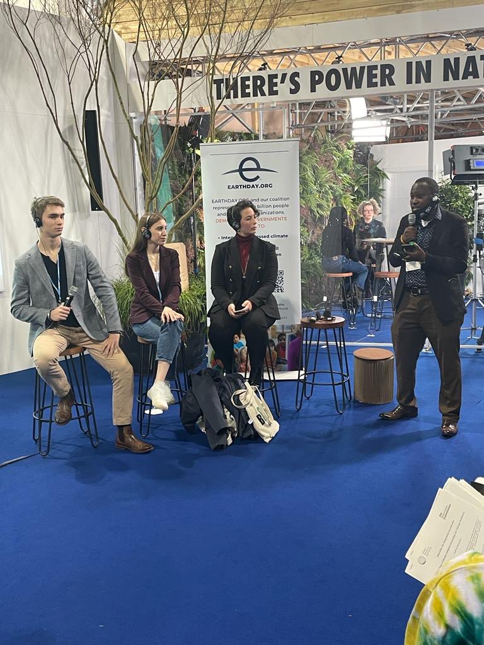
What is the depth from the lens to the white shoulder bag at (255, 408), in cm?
375.2
